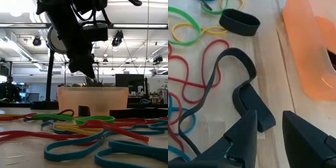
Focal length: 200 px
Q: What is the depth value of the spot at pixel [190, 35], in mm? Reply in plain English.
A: I'd estimate 251 mm.
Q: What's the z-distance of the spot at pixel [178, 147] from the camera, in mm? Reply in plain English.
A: Roughly 184 mm from the viewpoint.
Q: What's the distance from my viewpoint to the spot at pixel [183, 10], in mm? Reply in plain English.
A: 260 mm, roughly.
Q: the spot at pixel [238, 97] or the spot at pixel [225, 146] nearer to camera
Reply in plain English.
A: The spot at pixel [225, 146].
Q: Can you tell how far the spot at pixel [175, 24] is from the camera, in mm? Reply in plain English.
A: 251 mm or so.
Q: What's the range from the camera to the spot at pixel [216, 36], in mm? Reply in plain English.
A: 264 mm.
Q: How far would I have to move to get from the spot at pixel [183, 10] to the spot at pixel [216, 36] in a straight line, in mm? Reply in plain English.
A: About 52 mm.
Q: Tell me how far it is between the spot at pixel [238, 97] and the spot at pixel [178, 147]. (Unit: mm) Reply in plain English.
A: 76 mm or so.
